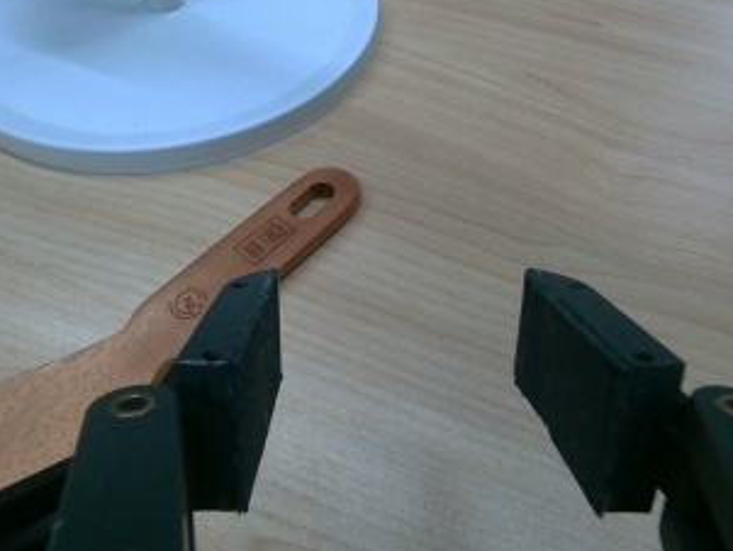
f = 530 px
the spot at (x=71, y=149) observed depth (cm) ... 20
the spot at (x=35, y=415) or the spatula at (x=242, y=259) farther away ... spatula at (x=242, y=259)
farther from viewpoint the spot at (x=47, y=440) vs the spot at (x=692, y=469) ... spot at (x=47, y=440)
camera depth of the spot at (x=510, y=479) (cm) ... 15
